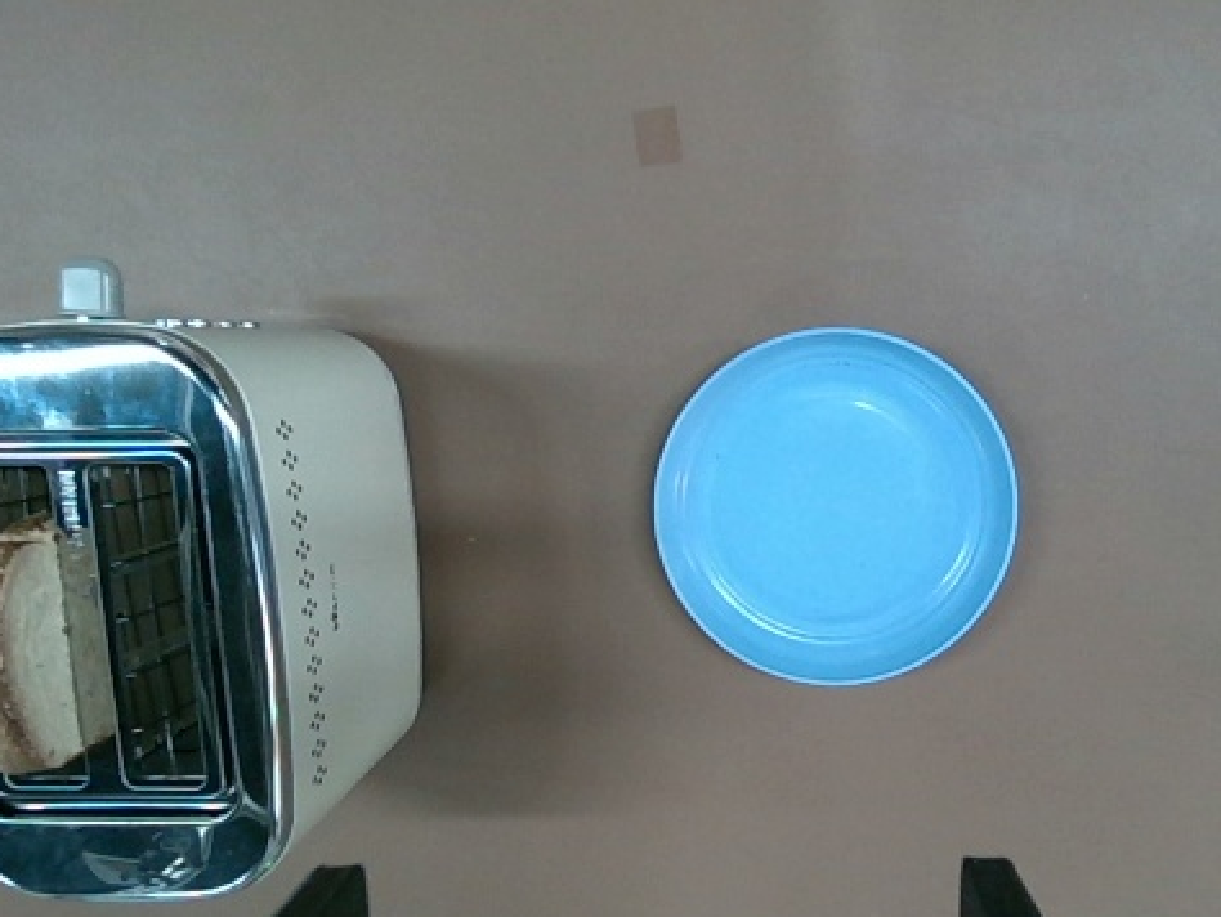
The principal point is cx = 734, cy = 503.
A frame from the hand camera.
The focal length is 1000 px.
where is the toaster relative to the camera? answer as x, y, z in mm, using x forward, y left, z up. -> (397, 206, 17)
